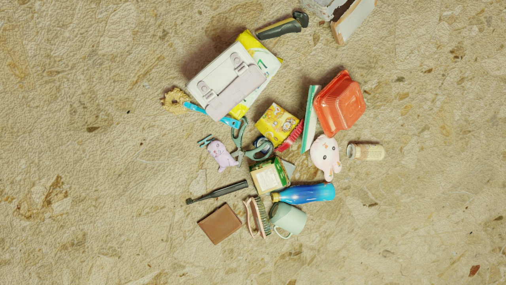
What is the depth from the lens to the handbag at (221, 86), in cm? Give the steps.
Opposite edges: (199, 104), (252, 58)
Physical span parallel to the image plane ≈ 20.0 cm
Span in pixels = sqrt((252 - 199)^2 + (104 - 58)^2) = 70 px
Focal length ≈ 360 px
Distance = focal length * physical span / span in pixels = 360 * 20.0 / 70 = 102.9 cm
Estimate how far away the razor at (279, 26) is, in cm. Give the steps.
Opposite edges: (259, 39), (307, 14)
Physical span parallel to the image plane ≈ 16.7 cm
Span in pixels = sqrt((307 - 259)^2 + (39 - 14)^2) = 54 px
Distance = focal length * physical span / span in pixels = 360 * 16.7 / 54 = 111.3 cm
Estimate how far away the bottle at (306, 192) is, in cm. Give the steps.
Opposite edges: (271, 197), (335, 190)
Physical span parallel to the image plane ≈ 21.6 cm
Span in pixels = sqrt((335 - 271)^2 + (197 - 190)^2) = 64 px
Distance = focal length * physical span / span in pixels = 360 * 21.6 / 64 = 121.5 cm
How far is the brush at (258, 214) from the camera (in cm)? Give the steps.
Opposite edges: (250, 197), (263, 238)
Physical span parallel to the image plane ≈ 14.7 cm
Span in pixels = sqrt((263 - 250)^2 + (238 - 197)^2) = 43 px
Distance = focal length * physical span / span in pixels = 360 * 14.7 / 43 = 123.1 cm
